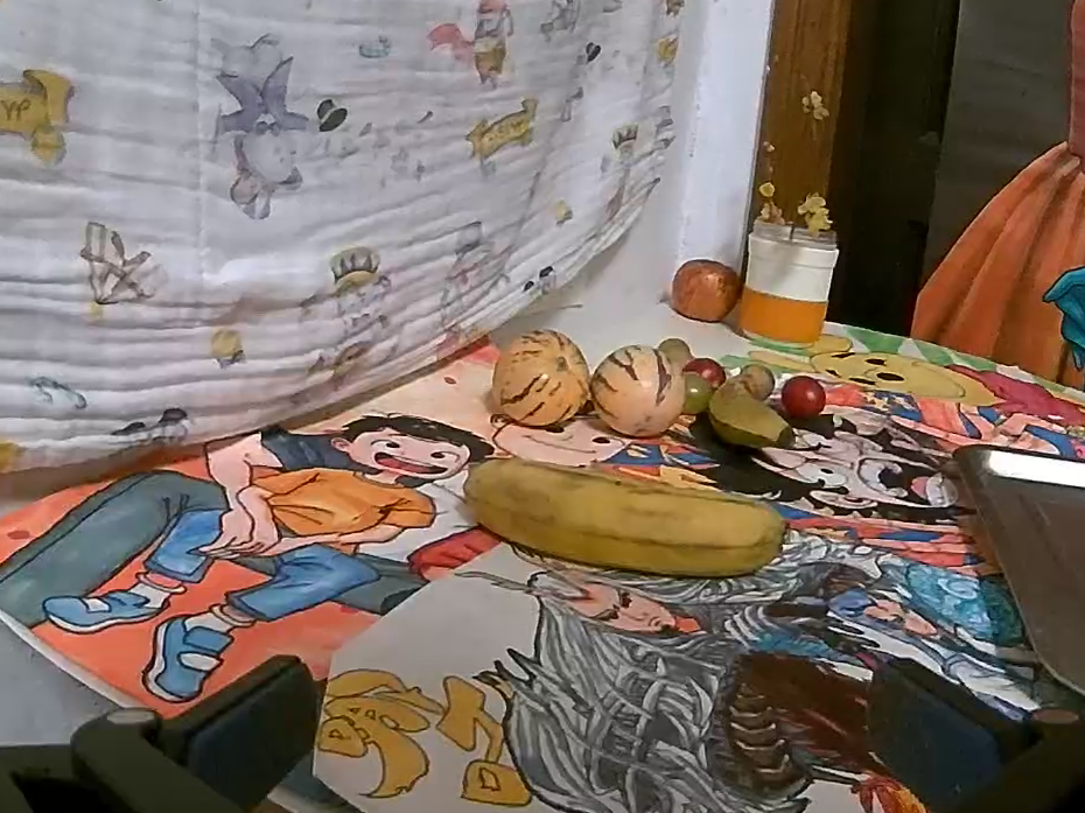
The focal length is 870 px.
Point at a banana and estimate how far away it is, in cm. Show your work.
Location: (599, 518)
Endpoints: (465, 495), (780, 548)
Span in pixels = √((780 − 465)² + (548 − 495)²) = 319 px
Physical span ≈ 12.4 cm
Distance from the camera = focal length × physical span ÷ span in pixels = 870 × 12.4 ÷ 319 = 33.8 cm
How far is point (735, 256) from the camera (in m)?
0.859
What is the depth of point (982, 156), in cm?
91.2
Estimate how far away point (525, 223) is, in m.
0.541
